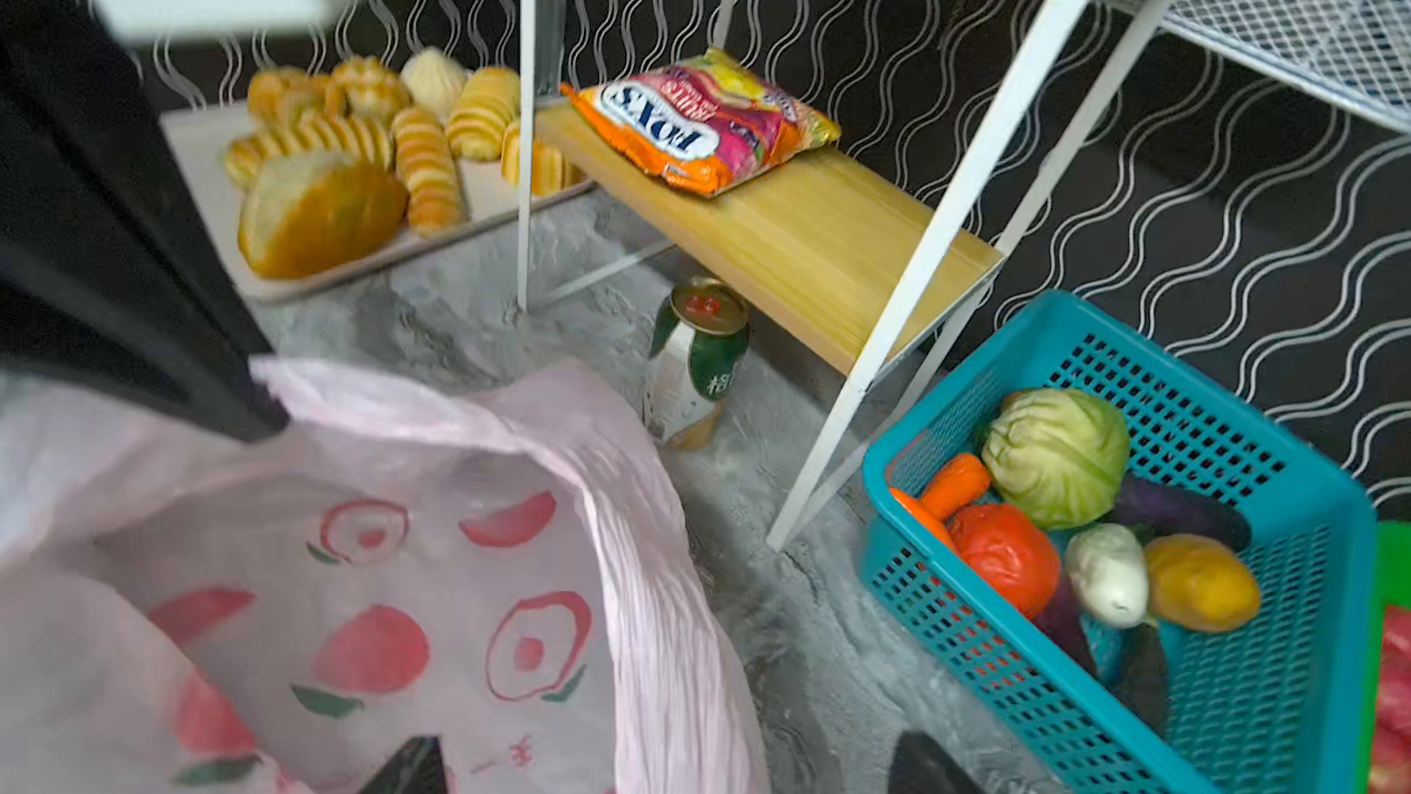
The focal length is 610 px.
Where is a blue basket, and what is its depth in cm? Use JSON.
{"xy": [1258, 769], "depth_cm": 32.2}
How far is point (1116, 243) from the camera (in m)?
0.509
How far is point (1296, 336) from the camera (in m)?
0.458
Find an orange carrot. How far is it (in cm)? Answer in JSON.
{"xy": [919, 512], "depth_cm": 36.2}
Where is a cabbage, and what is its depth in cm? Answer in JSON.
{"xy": [1058, 435], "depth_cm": 42.0}
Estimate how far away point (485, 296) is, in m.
0.535
